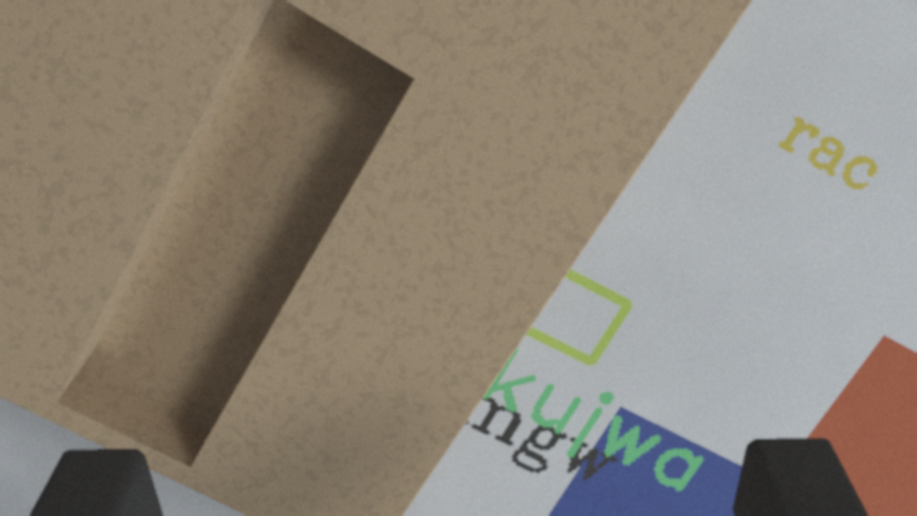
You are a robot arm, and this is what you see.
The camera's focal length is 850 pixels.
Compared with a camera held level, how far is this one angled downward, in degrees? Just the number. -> 72
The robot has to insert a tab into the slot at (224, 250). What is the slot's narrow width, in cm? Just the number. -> 3
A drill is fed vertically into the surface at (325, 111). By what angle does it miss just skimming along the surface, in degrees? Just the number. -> 90
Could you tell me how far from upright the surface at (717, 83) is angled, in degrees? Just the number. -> 90
